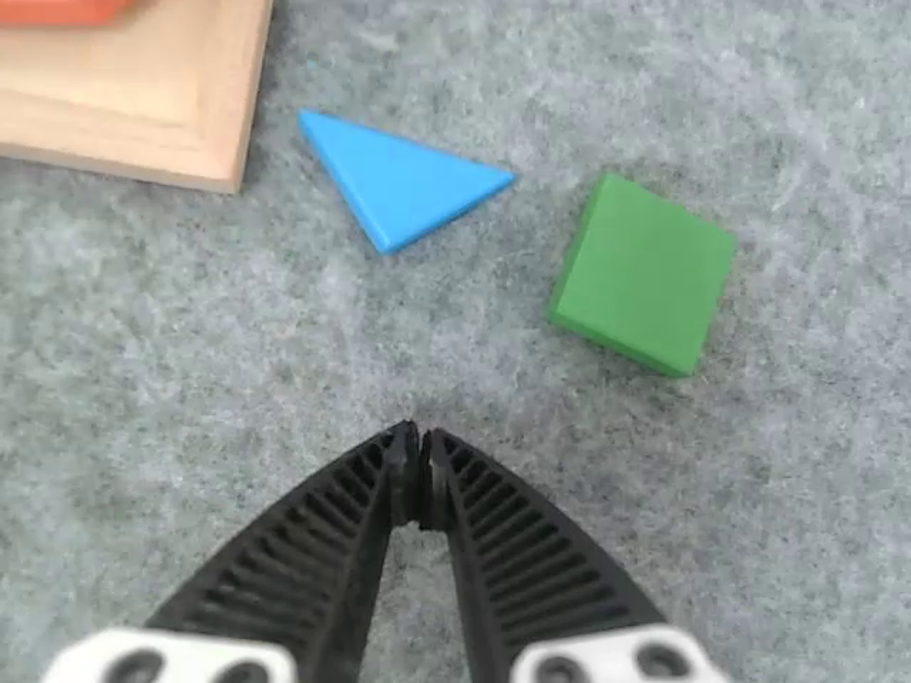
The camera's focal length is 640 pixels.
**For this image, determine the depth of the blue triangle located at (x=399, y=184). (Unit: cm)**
13.6 centimeters

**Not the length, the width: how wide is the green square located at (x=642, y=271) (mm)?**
36 millimeters

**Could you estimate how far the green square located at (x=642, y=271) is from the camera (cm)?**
14.3 centimeters

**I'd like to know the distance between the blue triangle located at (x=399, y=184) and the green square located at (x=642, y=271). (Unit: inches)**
2.2 inches

